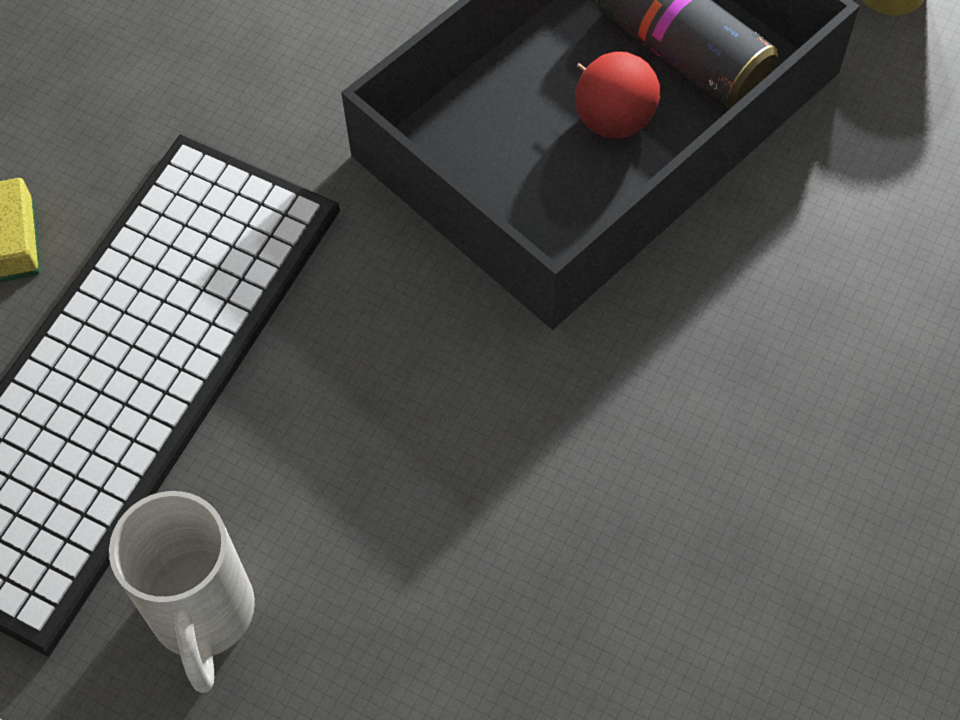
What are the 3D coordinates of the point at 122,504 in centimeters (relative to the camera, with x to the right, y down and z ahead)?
(-22.4, 9.1, 98.4)

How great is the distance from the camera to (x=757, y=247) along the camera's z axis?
107.9cm

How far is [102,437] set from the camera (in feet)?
3.303

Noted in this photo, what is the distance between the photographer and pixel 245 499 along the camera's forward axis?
3.283 ft

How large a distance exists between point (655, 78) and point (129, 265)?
0.382 metres

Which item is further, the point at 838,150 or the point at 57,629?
the point at 838,150

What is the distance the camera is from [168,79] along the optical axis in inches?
45.38

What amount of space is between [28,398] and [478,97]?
15.02 inches

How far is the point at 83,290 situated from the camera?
3.458ft

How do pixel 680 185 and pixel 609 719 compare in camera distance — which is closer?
pixel 609 719

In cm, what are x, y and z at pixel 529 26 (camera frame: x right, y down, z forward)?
(3.7, -24.8, 116.5)

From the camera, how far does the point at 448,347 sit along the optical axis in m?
1.048

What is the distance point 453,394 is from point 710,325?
179 mm

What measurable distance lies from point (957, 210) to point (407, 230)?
0.382m

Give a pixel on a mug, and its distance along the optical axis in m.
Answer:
(174, 563), 0.971 m

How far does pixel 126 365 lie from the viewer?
3.368ft

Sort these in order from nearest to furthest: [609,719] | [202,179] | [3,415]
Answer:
1. [609,719]
2. [3,415]
3. [202,179]

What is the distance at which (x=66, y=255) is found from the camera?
1085 mm
